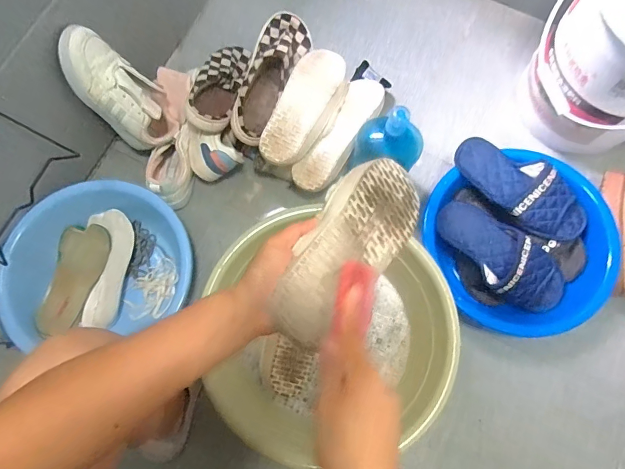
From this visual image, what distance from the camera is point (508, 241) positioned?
726 mm

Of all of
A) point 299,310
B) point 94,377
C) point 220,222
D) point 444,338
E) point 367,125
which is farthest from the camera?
point 220,222

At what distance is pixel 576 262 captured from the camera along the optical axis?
0.747 meters

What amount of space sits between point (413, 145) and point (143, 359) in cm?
54.2

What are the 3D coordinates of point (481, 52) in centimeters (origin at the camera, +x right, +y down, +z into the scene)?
(37.8, -40.6, 91.7)

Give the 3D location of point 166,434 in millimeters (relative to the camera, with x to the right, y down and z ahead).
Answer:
(-261, 359, 712)

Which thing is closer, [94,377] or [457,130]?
[94,377]

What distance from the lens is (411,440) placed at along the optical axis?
0.581 metres

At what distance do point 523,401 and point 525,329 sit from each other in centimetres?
14.6

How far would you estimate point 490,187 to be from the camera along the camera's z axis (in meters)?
0.757

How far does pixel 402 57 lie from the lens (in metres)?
0.912

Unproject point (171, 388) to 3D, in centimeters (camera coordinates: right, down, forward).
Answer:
(-11.4, 12.5, 32.4)

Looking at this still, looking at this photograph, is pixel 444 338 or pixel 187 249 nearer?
pixel 444 338

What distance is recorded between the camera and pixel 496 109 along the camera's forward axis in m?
0.889

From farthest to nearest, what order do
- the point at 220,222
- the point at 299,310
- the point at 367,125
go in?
1. the point at 220,222
2. the point at 367,125
3. the point at 299,310

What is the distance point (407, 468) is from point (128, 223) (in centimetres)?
69.2

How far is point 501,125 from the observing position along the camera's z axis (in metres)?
0.879

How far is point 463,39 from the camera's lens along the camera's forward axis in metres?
0.922

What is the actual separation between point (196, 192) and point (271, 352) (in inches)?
14.25

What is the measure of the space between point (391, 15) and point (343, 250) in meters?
0.767

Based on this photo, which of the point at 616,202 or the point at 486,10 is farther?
the point at 486,10

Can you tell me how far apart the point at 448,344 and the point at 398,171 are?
0.303 m

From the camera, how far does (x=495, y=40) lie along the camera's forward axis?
0.923 metres
